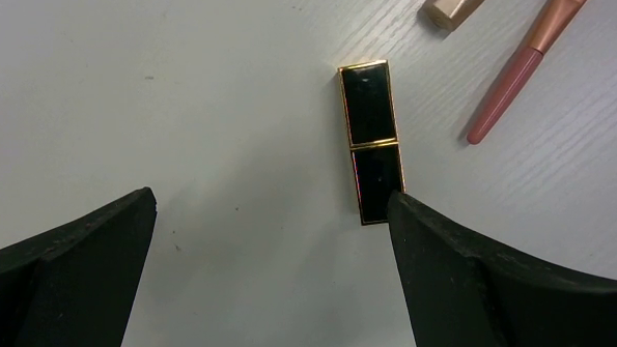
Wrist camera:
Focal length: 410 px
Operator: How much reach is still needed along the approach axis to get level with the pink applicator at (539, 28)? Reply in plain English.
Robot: The forward offset of the pink applicator at (539, 28) from the gripper's fingertips along the gripper's pointing direction is 7.8 cm.
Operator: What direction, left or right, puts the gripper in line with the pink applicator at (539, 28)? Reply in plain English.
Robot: To line up with the pink applicator at (539, 28), the gripper must shift right.
